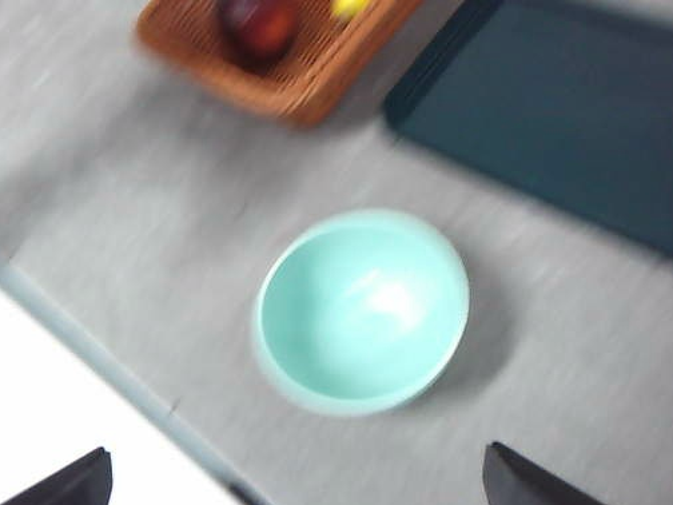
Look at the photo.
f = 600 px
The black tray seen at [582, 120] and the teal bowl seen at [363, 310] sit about 18.6 cm from each other.
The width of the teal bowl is 12.4 cm.
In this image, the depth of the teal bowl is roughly 39.1 cm.
